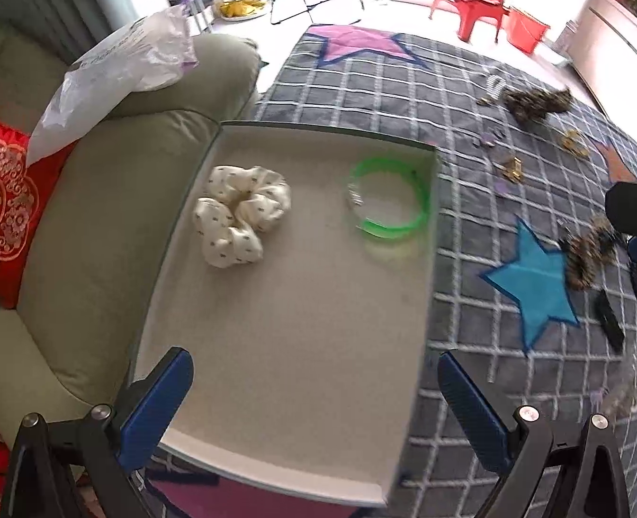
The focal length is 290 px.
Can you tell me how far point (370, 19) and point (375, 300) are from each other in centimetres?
191.5

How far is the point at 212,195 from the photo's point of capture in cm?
22.8

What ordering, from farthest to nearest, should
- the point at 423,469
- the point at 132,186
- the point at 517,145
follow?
the point at 132,186, the point at 517,145, the point at 423,469

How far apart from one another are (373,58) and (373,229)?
0.938 ft

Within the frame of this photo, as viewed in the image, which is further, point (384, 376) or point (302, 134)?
point (302, 134)

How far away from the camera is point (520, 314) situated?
0.709ft

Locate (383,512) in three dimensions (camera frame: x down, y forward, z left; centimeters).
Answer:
(20.5, 16.7, -5.5)

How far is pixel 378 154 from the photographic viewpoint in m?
0.256

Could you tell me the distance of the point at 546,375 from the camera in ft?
0.636

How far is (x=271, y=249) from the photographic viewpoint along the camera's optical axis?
243 millimetres

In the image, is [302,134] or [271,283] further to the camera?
[302,134]

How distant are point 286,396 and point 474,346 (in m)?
0.157

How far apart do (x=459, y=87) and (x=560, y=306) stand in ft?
0.995

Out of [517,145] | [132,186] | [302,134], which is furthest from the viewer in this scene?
[132,186]

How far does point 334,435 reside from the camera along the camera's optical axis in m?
0.193

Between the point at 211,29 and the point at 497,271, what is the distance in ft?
7.047

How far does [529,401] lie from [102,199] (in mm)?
639

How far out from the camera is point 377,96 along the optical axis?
1.013 feet

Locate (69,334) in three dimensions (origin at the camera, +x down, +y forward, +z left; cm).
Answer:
(11.8, 32.9, 39.8)

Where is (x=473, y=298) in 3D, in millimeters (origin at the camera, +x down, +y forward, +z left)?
(33, 224, -133)

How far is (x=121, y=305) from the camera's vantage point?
373 millimetres

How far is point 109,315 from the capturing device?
1.178 ft
